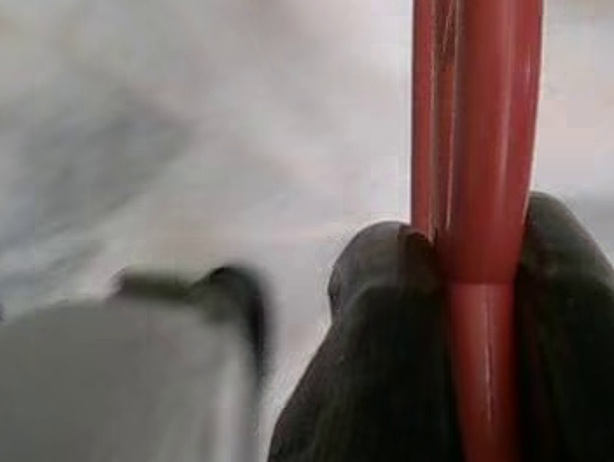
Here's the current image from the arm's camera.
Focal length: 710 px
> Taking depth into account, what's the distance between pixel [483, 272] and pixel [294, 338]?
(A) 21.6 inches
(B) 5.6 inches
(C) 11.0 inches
(A) 21.6 inches
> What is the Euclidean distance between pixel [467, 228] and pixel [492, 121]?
0.4 inches.
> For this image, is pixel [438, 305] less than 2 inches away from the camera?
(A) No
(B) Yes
(A) No
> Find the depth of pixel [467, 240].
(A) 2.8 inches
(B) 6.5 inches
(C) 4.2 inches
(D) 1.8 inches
(A) 2.8 inches
